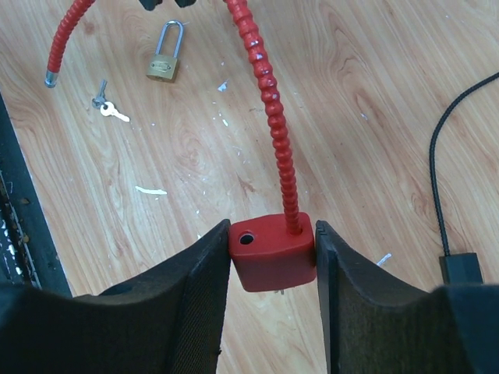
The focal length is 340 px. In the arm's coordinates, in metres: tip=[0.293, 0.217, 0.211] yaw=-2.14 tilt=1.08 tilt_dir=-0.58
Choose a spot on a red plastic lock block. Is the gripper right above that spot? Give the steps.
Red plastic lock block: pixel (274, 257)
Going straight down, the gripper lands at: (275, 228)
Error right in the image ≈ -0.001 m
Error up in the image ≈ -0.012 m
Image right, in the arm's axes = (cos(yaw), sin(yaw)) = (cos(-2.14), sin(-2.14)) = (-0.539, -0.842)
Image up, in the arm's axes = (-sin(yaw), cos(yaw)) = (0.842, -0.539)
Move = error right * image right + error up * image up = -0.001 * (-0.539, -0.842) + (-0.012) * (0.842, -0.539) = (-0.010, 0.007) m
Goal = tip + move = (0.293, 0.217) + (-0.010, 0.007) = (0.283, 0.224) m
Length of the move = sqrt((-0.010)^2 + 0.007^2) = 0.012 m
Lined up (within 0.02 m)? 0.012 < 0.02, so yes
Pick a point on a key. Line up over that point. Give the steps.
Key: pixel (108, 111)
Going straight down, the gripper lands at: (275, 228)
Error right in the image ≈ -0.186 m
Error up in the image ≈ 0.142 m
Image right, in the arm's axes = (cos(yaw), sin(yaw)) = (cos(-2.14), sin(-2.14)) = (-0.539, -0.842)
Image up, in the arm's axes = (-sin(yaw), cos(yaw)) = (0.842, -0.539)
Move = error right * image right + error up * image up = -0.186 * (-0.539, -0.842) + 0.142 * (0.842, -0.539) = (0.220, 0.080) m
Goal = tip + move = (0.293, 0.217) + (0.220, 0.080) = (0.513, 0.297) m
Length of the move = sqrt(0.220^2 + 0.080^2) = 0.234 m
Already lined up (within 0.02 m)? 0.234 >= 0.02, so no
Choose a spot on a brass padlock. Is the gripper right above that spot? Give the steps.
Brass padlock: pixel (164, 65)
Going straight down, the gripper lands at: (275, 228)
Error right in the image ≈ -0.125 m
Error up in the image ≈ 0.190 m
Image right, in the arm's axes = (cos(yaw), sin(yaw)) = (cos(-2.14), sin(-2.14)) = (-0.539, -0.842)
Image up, in the arm's axes = (-sin(yaw), cos(yaw)) = (0.842, -0.539)
Move = error right * image right + error up * image up = -0.125 * (-0.539, -0.842) + 0.190 * (0.842, -0.539) = (0.227, 0.003) m
Goal = tip + move = (0.293, 0.217) + (0.227, 0.003) = (0.520, 0.220) m
Length of the move = sqrt(0.227^2 + 0.003^2) = 0.227 m
Lined up (within 0.02 m)? 0.227 >= 0.02, so no
